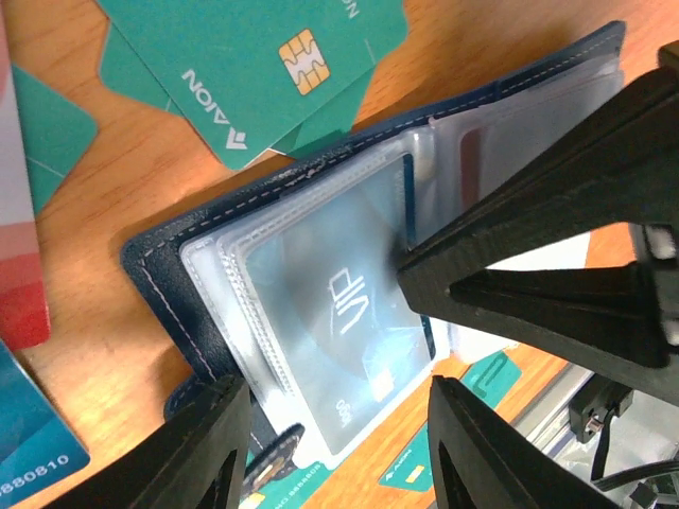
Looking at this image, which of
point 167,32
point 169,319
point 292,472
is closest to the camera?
point 167,32

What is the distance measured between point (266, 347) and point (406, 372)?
0.204 ft

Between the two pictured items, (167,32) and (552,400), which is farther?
(552,400)

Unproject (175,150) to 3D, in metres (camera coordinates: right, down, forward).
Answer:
(-0.032, -0.020, 0.083)

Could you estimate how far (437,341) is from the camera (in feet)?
0.498

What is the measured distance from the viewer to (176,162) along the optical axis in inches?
3.31

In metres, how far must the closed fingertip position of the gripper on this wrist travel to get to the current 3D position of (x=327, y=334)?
0.022

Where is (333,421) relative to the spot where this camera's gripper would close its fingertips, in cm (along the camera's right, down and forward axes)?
(-0.1, 1.9, 3.3)

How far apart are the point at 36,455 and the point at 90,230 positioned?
55 millimetres

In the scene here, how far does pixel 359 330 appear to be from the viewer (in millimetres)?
122

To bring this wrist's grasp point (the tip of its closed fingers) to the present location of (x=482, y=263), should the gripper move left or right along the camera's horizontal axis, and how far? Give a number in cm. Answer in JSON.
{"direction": "right", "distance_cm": 3.5}

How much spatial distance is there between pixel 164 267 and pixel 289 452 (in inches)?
2.66

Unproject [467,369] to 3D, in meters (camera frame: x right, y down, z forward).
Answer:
(0.061, 0.055, 0.192)

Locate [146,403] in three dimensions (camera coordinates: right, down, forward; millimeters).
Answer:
(-48, 39, 105)

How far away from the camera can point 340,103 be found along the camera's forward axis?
0.320ft

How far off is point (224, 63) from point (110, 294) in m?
0.053

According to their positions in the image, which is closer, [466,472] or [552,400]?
[466,472]

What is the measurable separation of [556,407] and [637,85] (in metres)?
0.255

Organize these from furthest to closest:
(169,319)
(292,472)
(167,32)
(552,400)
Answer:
(552,400) > (292,472) > (169,319) > (167,32)

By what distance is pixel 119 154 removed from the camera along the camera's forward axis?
3.07 inches

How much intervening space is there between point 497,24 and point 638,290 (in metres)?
0.080

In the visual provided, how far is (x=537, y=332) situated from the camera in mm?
104

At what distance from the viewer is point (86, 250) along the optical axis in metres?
0.082

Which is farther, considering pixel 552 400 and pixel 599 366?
pixel 552 400

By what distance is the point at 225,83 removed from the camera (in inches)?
3.19

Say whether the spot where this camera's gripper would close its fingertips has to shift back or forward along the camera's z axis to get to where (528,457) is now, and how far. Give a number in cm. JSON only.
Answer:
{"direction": "back", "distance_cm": 3.6}

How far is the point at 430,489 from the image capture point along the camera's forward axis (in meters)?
0.228
